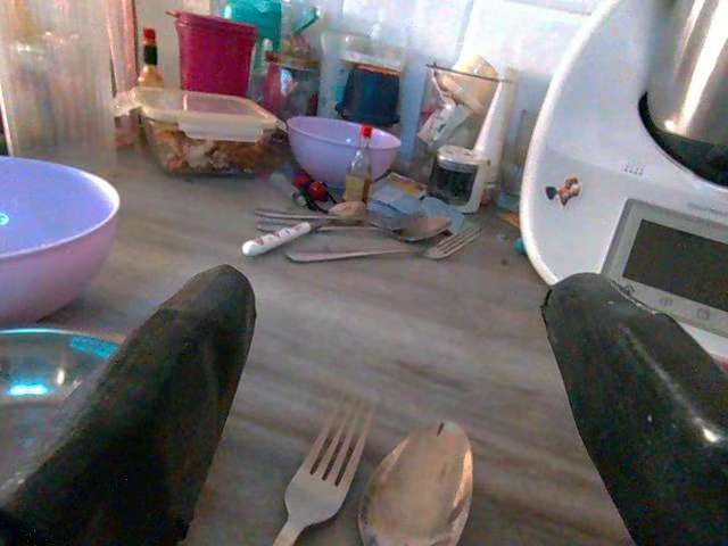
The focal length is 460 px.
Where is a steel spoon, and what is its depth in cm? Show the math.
Pixel: (420, 501)
Edge pixels: (366, 482), (472, 482)
Size in pixels = 472 - 366 = 106 px
Actual size ≈ 4.5 cm
Distance from the camera = focal length * actual size / size in pixels = 460 * 4.5 / 106 = 19.5 cm
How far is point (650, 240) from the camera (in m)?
0.339
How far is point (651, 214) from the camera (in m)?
0.347
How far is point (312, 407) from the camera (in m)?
0.228
